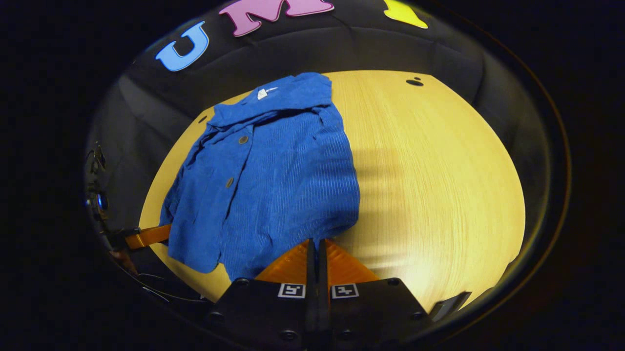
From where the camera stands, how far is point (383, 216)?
15.4 cm

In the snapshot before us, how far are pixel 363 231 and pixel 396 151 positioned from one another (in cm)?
13.1

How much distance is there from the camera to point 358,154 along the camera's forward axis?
20.9 cm

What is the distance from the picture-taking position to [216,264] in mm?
148

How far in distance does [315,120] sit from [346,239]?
217 millimetres

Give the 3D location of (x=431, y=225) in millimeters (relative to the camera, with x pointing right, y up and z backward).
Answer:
(130, -58, -129)

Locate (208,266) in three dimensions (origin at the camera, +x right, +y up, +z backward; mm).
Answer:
(-150, -140, -147)

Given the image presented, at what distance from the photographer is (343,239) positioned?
5.96 inches

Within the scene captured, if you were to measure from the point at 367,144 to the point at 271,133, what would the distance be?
0.17 metres

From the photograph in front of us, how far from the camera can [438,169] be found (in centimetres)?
16.0

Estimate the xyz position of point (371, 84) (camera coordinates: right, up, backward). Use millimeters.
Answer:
(157, 295, -327)

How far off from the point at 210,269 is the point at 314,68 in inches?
27.05

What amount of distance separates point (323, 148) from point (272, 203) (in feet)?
0.33

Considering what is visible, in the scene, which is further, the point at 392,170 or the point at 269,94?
the point at 269,94

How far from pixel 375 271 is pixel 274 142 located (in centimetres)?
25.6

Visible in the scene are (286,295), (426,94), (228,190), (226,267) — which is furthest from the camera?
(426,94)

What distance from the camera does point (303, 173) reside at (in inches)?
7.47

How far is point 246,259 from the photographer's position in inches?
5.57

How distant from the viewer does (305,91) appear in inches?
11.65

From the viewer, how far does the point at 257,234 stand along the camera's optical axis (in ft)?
0.51

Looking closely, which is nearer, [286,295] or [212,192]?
[286,295]

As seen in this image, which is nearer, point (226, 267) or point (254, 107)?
point (226, 267)

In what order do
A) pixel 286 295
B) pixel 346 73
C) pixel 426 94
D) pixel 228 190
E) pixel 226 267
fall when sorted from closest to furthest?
pixel 286 295, pixel 226 267, pixel 228 190, pixel 426 94, pixel 346 73
